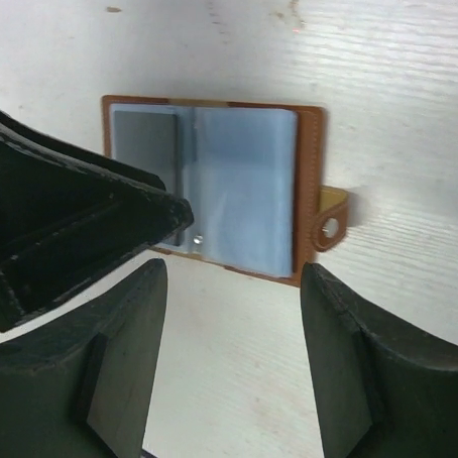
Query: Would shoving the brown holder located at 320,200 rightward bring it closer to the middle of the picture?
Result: No.
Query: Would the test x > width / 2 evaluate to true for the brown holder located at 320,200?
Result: Yes.
